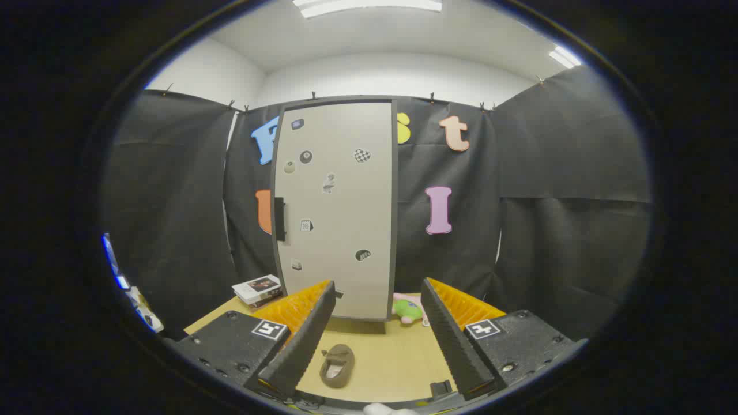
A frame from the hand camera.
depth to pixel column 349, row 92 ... 1.074 meters
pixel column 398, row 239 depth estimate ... 1.110 meters
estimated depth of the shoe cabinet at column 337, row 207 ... 0.532 meters
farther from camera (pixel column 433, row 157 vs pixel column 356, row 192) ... pixel column 433, row 157
